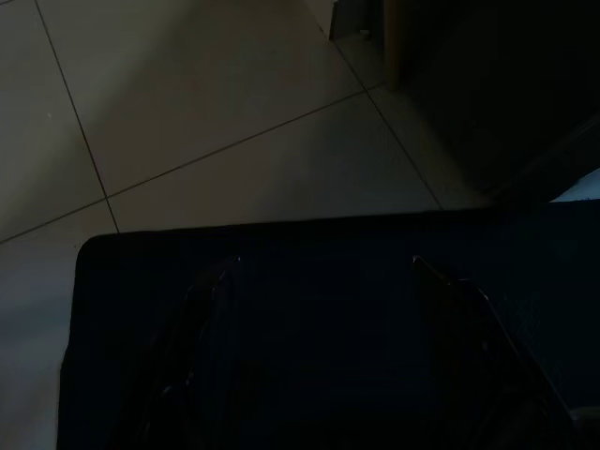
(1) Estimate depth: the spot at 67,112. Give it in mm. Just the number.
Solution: 855
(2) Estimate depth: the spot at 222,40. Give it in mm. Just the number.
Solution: 903
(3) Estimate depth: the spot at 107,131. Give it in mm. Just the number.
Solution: 840
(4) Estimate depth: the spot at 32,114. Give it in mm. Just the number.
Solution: 854
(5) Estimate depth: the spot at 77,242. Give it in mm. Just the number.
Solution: 769
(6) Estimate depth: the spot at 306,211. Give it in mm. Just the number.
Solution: 798
